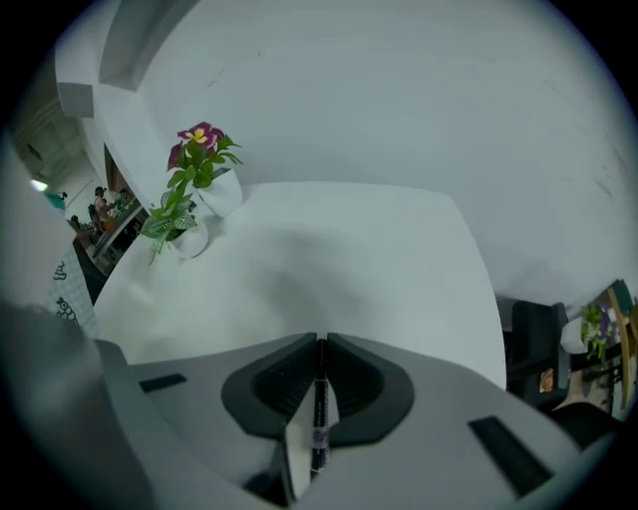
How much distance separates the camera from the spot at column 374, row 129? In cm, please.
22 centimeters
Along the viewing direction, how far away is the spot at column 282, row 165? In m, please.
0.31 meters
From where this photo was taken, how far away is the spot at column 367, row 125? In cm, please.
22 centimeters
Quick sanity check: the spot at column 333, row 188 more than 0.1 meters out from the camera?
yes
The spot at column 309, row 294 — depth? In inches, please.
6 inches
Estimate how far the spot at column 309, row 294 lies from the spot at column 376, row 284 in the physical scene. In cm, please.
7 centimeters
